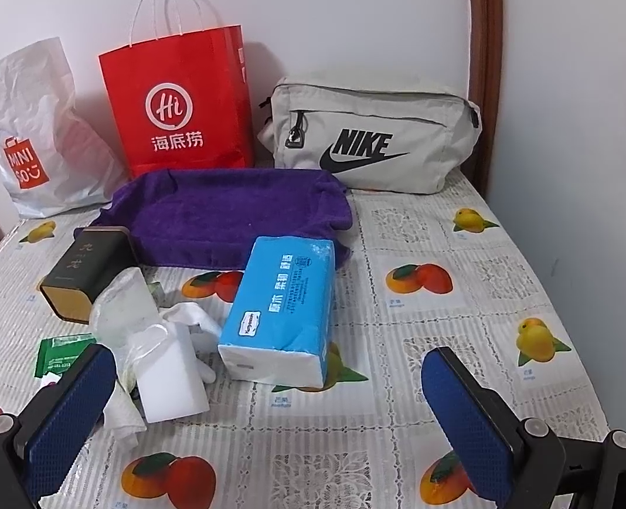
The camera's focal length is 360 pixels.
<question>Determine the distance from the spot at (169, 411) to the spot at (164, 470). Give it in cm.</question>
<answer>5.6</answer>
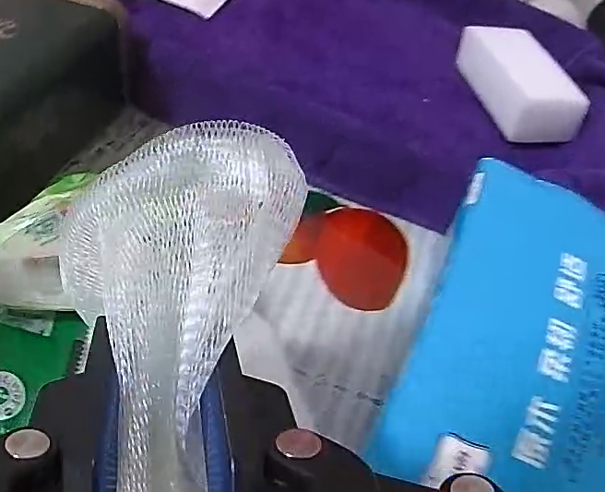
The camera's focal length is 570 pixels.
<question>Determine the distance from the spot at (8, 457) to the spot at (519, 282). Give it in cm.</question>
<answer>15.8</answer>
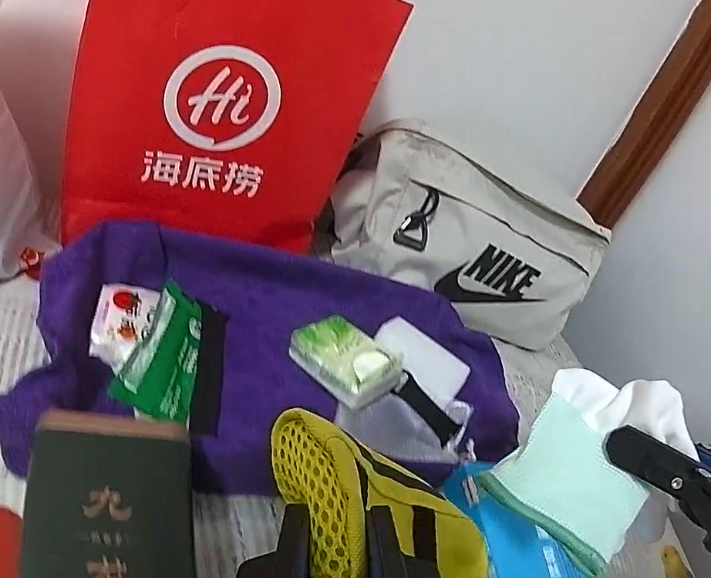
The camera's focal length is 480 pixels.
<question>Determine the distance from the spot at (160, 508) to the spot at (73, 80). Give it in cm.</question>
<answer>29.7</answer>
